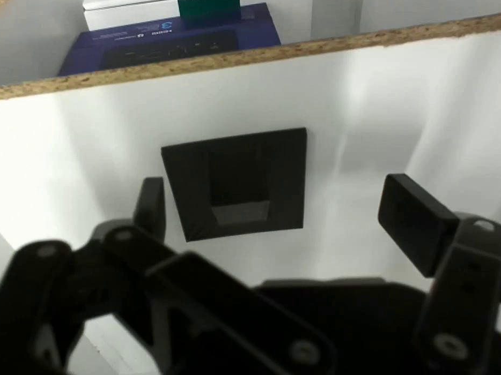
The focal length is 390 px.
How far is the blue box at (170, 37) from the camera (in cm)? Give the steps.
Actual span ≈ 17.3 cm
Endpoints: (69, 52), (273, 23)
Span in pixels = sqrt((273 - 69)^2 + (52 - 23)^2) = 206 px
Distance from the camera = focal length * actual span / span in pixels = 390 * 17.3 / 206 = 32.8 cm
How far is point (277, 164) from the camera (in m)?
0.185
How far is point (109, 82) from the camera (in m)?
0.158
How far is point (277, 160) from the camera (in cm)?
18.4
